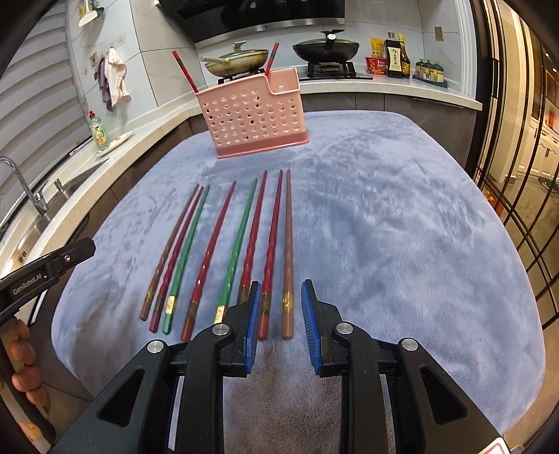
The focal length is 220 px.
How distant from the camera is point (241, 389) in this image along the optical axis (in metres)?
0.13

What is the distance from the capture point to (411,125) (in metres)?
0.40

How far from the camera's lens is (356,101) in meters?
0.68

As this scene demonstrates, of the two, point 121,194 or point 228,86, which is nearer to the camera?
point 228,86

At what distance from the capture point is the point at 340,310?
0.16 m

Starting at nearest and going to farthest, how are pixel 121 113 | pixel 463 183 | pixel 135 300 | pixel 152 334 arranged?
pixel 152 334, pixel 135 300, pixel 463 183, pixel 121 113

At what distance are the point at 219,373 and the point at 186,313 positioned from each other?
0.14 meters

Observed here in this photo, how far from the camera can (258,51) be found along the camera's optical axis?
28.30 inches

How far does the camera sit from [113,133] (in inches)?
30.74

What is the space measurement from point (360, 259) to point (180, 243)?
20.5 cm

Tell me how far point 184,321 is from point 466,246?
29.1 centimetres

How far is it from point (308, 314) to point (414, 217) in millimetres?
185

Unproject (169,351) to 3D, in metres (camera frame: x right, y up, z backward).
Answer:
(-0.042, -0.044, -0.065)

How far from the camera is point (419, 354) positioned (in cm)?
5.7

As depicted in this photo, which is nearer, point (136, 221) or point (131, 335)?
point (131, 335)

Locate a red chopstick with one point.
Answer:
[265, 303]

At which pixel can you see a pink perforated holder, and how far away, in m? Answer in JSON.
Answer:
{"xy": [256, 115], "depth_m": 0.339}

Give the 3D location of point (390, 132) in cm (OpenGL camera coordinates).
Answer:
(22.7, 21.3, -37.3)

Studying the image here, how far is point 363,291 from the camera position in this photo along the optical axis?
6.45 inches
